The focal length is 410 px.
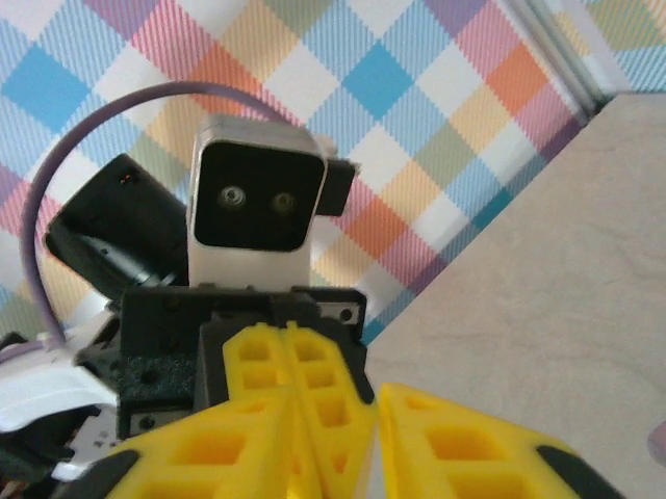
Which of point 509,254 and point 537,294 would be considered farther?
point 509,254

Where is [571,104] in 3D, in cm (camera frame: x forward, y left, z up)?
(72.5, -43.6, 26.2)

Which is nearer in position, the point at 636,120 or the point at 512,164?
the point at 636,120

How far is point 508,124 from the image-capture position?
718 mm

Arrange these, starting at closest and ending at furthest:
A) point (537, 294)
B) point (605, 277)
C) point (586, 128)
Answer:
point (605, 277)
point (537, 294)
point (586, 128)

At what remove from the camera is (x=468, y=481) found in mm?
58

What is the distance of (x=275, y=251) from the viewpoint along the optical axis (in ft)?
0.523

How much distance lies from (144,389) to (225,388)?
55mm

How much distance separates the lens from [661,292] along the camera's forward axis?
414mm

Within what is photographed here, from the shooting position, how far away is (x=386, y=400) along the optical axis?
0.085m

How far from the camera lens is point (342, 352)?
137 millimetres

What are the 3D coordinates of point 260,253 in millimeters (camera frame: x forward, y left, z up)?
(158, 26, -1)

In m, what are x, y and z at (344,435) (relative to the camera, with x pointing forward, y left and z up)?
(0.107, -0.004, -0.048)

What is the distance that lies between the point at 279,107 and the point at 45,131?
347 millimetres

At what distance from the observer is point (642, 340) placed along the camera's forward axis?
15.69 inches

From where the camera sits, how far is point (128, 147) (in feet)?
2.045

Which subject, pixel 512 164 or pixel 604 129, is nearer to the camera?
pixel 604 129

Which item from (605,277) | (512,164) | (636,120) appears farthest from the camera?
(512,164)

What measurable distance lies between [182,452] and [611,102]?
81.2 centimetres

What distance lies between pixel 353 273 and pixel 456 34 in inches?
17.13

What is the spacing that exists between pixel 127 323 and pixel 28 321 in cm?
71.1

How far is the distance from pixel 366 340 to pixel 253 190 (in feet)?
2.319

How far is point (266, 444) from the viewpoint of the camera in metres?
0.066
